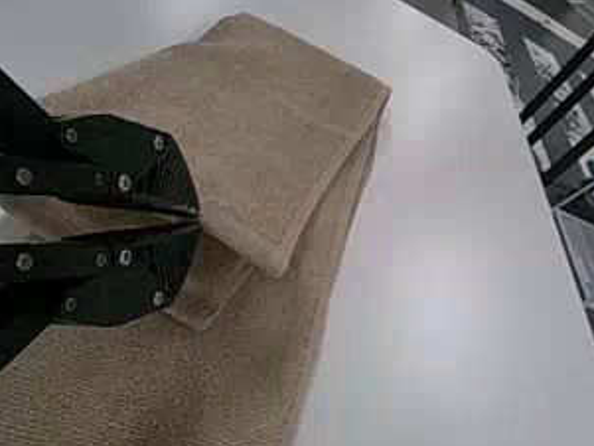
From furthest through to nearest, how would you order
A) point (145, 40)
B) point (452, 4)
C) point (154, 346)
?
point (452, 4)
point (145, 40)
point (154, 346)

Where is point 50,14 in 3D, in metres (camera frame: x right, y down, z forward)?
(-0.189, -0.161, 0.349)

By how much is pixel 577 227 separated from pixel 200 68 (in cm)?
216.3

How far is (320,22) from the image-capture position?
0.524 m

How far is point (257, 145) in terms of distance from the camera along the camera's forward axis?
0.323 metres

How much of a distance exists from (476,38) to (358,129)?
3387mm

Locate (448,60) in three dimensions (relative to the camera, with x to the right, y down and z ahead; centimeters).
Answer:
(22.8, -24.4, 61.5)

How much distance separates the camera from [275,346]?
9.62 inches

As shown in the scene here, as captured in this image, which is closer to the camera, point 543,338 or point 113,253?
point 113,253

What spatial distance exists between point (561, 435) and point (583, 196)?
2474mm

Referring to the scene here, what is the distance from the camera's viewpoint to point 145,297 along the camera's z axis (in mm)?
170

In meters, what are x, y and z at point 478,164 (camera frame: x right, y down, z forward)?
(0.208, -0.066, 0.469)

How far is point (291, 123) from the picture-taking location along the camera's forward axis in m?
0.353

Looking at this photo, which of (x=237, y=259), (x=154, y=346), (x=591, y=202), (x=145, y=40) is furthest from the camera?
(x=591, y=202)

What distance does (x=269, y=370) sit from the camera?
0.767 feet

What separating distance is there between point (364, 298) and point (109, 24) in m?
0.304

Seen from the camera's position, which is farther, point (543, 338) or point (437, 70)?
point (437, 70)

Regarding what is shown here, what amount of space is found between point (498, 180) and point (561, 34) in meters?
5.123

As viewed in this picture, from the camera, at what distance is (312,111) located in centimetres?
37.1

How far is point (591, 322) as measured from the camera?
1.709 meters

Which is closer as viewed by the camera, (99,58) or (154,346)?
(154,346)

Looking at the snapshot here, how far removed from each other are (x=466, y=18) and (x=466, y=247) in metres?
3.679

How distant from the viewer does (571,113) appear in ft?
10.043
